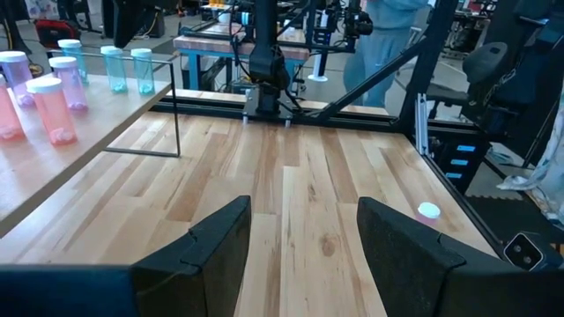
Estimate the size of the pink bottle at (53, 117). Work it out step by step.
Real span: about 6.6 cm
Edges: (42, 77), (61, 144)
Apparent span = sqrt((61 - 42)^2 + (144 - 77)^2) = 70 px
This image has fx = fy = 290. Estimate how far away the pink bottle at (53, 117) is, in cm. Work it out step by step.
Distance from the camera = focal length * real span / apparent span = 290 * 6.6 / 70 = 27.3 cm
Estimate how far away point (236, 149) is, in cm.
60.9
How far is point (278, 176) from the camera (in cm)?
53.6
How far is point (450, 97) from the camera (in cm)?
203.4
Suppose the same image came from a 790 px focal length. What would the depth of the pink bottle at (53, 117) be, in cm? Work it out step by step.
Distance from the camera = focal length * real span / apparent span = 790 * 6.6 / 70 = 74.5 cm
